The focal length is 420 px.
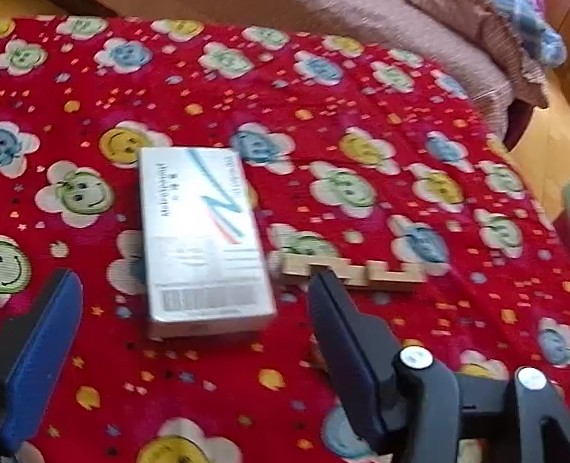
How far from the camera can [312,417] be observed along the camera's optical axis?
163mm

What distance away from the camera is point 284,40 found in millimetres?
319

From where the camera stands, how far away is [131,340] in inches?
6.25

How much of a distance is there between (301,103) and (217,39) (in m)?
0.087

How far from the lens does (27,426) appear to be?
66 mm

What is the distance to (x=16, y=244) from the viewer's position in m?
0.160

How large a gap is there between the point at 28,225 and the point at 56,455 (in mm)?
104

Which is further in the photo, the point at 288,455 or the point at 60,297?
the point at 288,455

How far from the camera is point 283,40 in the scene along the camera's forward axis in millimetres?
319

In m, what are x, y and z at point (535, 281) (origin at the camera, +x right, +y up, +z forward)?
(0.169, -0.039, 0.246)

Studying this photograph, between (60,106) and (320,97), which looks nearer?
(60,106)

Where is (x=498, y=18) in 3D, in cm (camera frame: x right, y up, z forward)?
(41.5, 36.0, 63.6)

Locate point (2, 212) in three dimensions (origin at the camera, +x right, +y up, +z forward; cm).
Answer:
(-13.0, 0.5, 16.6)

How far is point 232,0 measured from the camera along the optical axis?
762 millimetres

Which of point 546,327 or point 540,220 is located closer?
point 546,327

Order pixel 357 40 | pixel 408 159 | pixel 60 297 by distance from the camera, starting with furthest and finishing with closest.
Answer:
pixel 357 40
pixel 408 159
pixel 60 297

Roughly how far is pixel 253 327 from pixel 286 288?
0.029m

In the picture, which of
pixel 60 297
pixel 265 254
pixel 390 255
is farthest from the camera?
pixel 390 255

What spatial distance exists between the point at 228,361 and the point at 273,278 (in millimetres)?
46

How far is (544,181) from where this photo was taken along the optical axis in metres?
1.413

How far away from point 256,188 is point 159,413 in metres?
0.125

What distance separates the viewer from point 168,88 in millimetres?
247

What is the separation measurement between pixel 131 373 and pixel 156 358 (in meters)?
0.012
